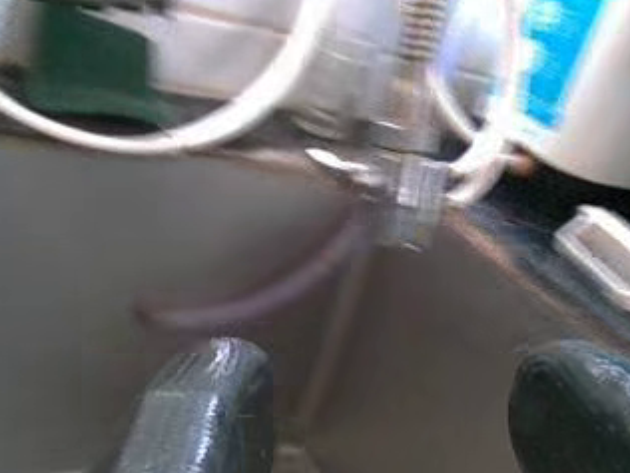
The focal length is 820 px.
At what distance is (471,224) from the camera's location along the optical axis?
43.0 cm

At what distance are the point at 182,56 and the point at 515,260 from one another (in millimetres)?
211

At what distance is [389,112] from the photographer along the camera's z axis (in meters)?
0.329

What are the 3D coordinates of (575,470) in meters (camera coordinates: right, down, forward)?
(0.027, 0.024, 0.081)

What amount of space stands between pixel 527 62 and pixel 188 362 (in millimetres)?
436

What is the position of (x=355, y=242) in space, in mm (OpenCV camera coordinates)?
(25, 4, 481)

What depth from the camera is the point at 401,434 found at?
1.509 ft

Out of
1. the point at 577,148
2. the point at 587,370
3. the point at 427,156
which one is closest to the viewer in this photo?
the point at 587,370

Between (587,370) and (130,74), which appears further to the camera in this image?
(130,74)

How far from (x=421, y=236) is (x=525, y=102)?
0.555 ft

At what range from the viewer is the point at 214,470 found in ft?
0.215

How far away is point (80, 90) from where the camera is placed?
384 millimetres

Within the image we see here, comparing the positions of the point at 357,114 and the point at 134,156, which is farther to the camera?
the point at 357,114

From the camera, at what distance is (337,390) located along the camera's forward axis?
0.510 metres

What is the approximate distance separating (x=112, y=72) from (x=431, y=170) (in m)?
0.170

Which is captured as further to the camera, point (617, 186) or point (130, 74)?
point (617, 186)

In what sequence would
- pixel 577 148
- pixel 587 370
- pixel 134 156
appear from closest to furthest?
pixel 587 370
pixel 134 156
pixel 577 148

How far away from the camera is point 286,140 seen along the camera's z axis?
0.452m

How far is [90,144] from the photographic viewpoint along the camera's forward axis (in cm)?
37.1

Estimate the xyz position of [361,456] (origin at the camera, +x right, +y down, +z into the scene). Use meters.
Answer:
(0.029, 0.138, 0.489)

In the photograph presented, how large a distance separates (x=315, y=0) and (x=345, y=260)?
5.86 inches

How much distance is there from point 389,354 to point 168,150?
17.9cm

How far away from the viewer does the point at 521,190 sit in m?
0.490
